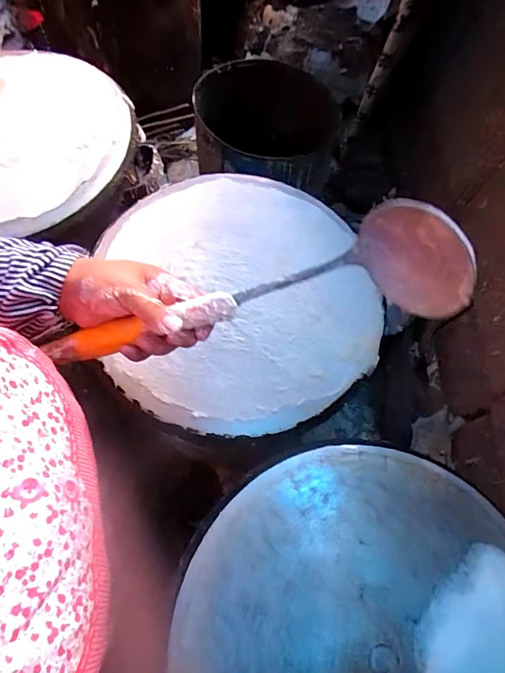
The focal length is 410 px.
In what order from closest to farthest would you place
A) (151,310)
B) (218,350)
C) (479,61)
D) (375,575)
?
(151,310) → (375,575) → (218,350) → (479,61)

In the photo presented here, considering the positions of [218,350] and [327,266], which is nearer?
[327,266]

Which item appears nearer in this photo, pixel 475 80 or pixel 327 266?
pixel 327 266

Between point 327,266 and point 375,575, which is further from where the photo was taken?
point 375,575

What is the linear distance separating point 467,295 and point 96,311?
28.1 centimetres

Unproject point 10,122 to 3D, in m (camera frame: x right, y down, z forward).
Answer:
(-0.359, -0.318, 0.614)

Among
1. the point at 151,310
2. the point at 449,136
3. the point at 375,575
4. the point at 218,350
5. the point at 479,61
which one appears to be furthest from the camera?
the point at 449,136

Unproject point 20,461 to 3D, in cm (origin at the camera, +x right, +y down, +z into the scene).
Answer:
(-13.1, 7.1, 23.3)

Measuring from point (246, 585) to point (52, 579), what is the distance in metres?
0.23

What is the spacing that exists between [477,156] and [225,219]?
79.2 centimetres

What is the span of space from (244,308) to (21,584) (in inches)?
13.93

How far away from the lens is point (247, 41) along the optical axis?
1187 mm

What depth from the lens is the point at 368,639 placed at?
374 millimetres

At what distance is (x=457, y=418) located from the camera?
0.77m

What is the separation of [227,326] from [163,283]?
15.5cm

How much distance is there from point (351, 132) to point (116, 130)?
69.5 cm

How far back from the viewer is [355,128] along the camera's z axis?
3.475ft

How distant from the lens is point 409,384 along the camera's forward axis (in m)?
0.93

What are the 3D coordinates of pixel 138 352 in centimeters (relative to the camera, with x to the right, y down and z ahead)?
(-10.0, 1.4, 36.3)

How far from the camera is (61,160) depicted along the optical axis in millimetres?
586

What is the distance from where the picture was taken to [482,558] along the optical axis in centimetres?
41.4

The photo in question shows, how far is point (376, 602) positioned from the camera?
0.39m

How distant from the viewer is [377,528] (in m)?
0.42
